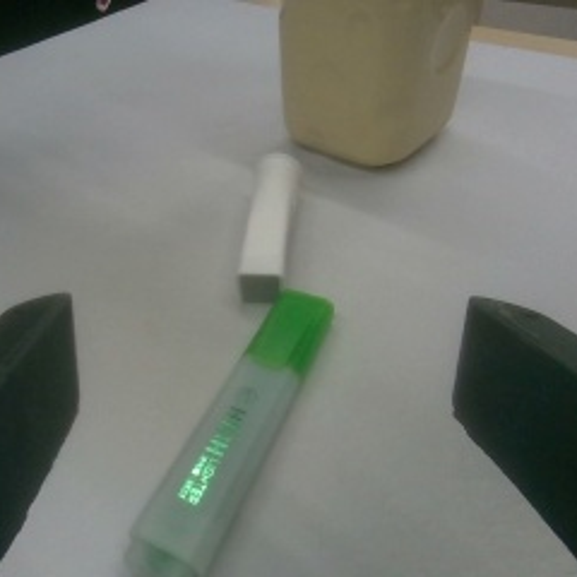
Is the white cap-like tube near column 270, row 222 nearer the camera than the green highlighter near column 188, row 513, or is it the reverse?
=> green highlighter
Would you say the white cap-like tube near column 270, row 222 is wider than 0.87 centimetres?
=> Yes.
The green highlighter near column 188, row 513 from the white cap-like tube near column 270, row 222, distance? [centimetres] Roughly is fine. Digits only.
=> 13
